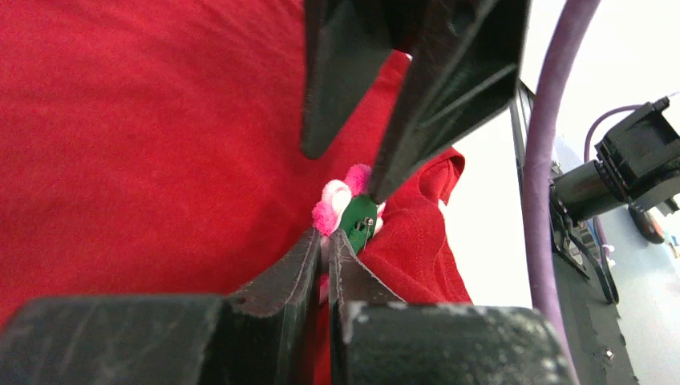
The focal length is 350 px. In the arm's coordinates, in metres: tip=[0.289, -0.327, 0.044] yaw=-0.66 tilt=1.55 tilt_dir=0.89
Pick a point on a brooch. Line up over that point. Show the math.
Brooch: pixel (350, 210)
Spot straight below the gripper: (326, 236)
Error right in the image ≈ 0.005 m
Error up in the image ≈ 0.010 m
Image right, in the arm's axes = (cos(yaw), sin(yaw)) = (cos(-0.66), sin(-0.66)) = (0.790, -0.613)
Image up, in the arm's axes = (-sin(yaw), cos(yaw)) = (0.613, 0.790)
Move = error right * image right + error up * image up = 0.005 * (0.790, -0.613) + 0.010 * (0.613, 0.790) = (0.010, 0.005) m
New position = tip + move = (0.289, -0.327) + (0.010, 0.005) = (0.299, -0.322) m
Length of the move = sqrt(0.010^2 + 0.005^2) = 0.011 m
Lined up before the move (within 0.02 m)? 0.011 < 0.02, so yes
